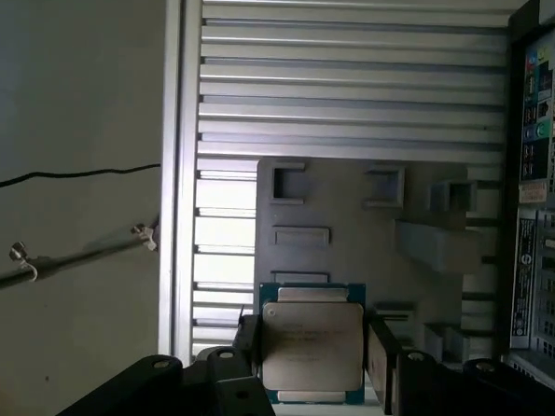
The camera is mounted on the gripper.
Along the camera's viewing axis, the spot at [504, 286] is 0.4 metres out.
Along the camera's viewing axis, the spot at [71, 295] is 1.2 metres out.
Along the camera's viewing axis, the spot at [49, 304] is 1.2 metres out.
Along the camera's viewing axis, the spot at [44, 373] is 1.3 metres out.
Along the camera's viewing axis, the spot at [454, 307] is 0.4 metres out.
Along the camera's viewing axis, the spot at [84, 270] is 1.2 metres out.
